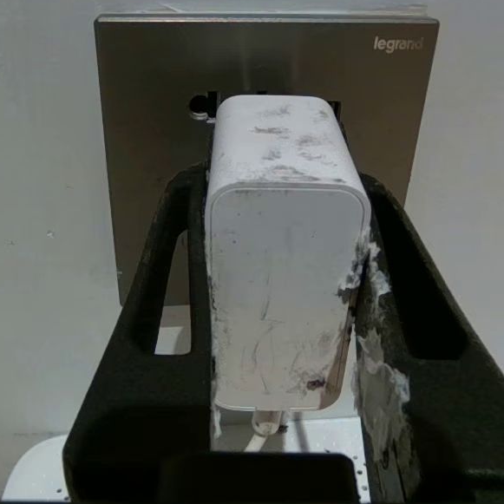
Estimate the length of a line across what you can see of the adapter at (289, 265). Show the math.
Physical size ≈ 2.5 cm
Edges: (206, 265), (362, 265)
Size in the image = 362 - 206 = 156 px
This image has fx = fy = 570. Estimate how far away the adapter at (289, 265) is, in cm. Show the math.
Distance from the camera = focal length × physical size / size in the image = 570 × 2.5 / 156 = 9.1 cm
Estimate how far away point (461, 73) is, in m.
0.148
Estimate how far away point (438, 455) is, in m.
0.062
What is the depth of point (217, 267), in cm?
9.1
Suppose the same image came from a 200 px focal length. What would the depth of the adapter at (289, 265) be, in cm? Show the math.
Distance from the camera = focal length × physical size / size in the image = 200 × 2.5 / 156 = 3.2 cm
